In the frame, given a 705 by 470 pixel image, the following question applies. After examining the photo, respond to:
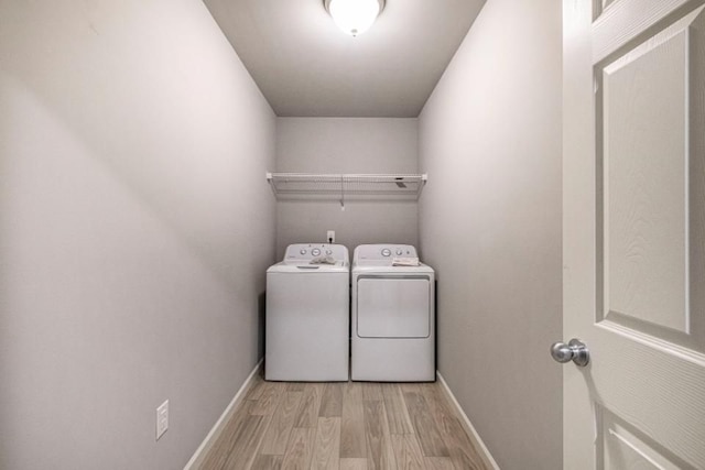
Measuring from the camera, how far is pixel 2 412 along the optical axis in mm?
702

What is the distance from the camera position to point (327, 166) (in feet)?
10.9

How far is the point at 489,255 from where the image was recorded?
1630mm

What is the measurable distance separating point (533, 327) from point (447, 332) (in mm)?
1130

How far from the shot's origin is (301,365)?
2535 millimetres

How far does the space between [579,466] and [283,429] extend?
1600mm

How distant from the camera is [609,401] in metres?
0.67

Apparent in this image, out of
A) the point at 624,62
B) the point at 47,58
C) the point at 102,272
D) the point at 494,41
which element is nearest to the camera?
the point at 624,62

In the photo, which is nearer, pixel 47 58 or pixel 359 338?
pixel 47 58

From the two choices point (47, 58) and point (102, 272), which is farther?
point (102, 272)

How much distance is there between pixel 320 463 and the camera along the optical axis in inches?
64.4

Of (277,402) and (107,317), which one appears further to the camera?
(277,402)

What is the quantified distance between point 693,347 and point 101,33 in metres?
1.55

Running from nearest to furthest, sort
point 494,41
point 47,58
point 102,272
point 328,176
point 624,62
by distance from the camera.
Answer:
point 624,62 < point 47,58 < point 102,272 < point 494,41 < point 328,176

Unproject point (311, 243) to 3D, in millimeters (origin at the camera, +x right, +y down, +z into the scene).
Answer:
(-399, 85, 3195)

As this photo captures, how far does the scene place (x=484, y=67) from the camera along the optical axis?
5.56ft

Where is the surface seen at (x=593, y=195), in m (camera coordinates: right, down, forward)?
(0.51, -0.08, 0.70)

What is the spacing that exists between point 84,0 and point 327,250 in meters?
2.36

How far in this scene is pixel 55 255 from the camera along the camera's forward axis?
0.83 metres

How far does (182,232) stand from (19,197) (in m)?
0.73

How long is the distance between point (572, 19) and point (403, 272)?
1.94 metres

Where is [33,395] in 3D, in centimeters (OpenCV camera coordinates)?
(-75, 38, 78)

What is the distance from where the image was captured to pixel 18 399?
2.42ft
